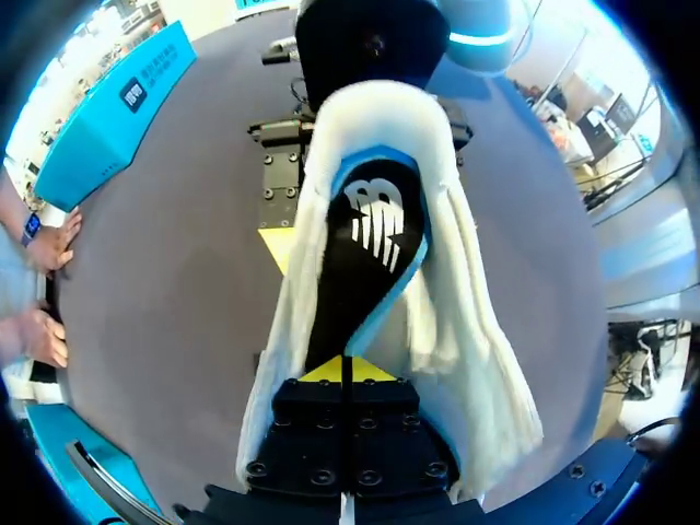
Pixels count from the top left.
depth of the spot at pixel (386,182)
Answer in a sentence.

From where the picture was taken, the spot at pixel (386,182) is about 98 mm away.

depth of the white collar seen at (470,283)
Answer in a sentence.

From where the picture was taken, the white collar seen at (470,283) is about 79 mm away.

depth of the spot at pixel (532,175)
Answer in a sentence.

From where the picture was taken, the spot at pixel (532,175) is about 188 mm away.

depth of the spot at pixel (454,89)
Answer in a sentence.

From where the picture was taken, the spot at pixel (454,89) is about 218 mm away.

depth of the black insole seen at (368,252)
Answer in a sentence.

From where the picture was taken, the black insole seen at (368,252) is about 119 mm away.

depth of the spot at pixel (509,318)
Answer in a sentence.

From where the picture was taken, the spot at pixel (509,318) is about 155 mm away.

